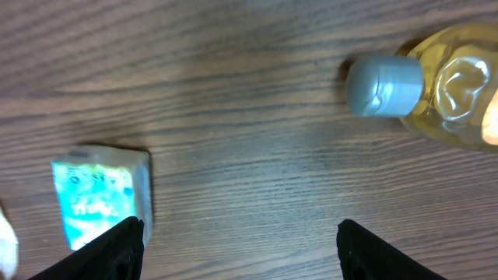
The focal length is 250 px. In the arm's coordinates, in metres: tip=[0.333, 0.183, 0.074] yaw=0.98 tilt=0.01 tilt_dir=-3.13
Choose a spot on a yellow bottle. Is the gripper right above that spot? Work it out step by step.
Yellow bottle: pixel (431, 88)
Going straight down, the gripper lands at: (247, 141)
Gap right in the image ~ 0.087 m
Gap up in the image ~ 0.044 m
Image right, in the arm's axes = (cos(yaw), sin(yaw)) = (cos(0.98), sin(0.98)) = (0.557, 0.830)
Image up, in the arm's axes = (-sin(yaw), cos(yaw)) = (-0.830, 0.557)
Move = gap right * image right + gap up * image up = 0.087 * (0.557, 0.830) + 0.044 * (-0.830, 0.557) = (0.012, 0.097) m
New position = tip + move = (0.333, 0.183) + (0.012, 0.097) = (0.345, 0.280) m
Distance to move = sqrt(0.012**2 + 0.097**2) = 0.098 m
Lined up (within 0.02 m)? 0.098 >= 0.02, so no
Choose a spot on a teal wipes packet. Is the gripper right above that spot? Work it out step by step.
Teal wipes packet: pixel (101, 173)
Going straight down, the gripper lands at: (247, 141)
Gap right in the image ~ -0.088 m
Gap up in the image ~ -0.011 m
Image right, in the arm's axes = (cos(yaw), sin(yaw)) = (cos(0.98), sin(0.98)) = (0.557, 0.830)
Image up, in the arm's axes = (-sin(yaw), cos(yaw)) = (-0.830, 0.557)
Move = gap right * image right + gap up * image up = -0.088 * (0.557, 0.830) + (-0.011) * (-0.830, 0.557) = (-0.040, -0.079) m
New position = tip + move = (0.333, 0.183) + (-0.040, -0.079) = (0.293, 0.104) m
Distance to move = sqrt((-0.040)**2 + (-0.079)**2) = 0.089 m
Lined up (within 0.02 m)? 0.089 >= 0.02, so no
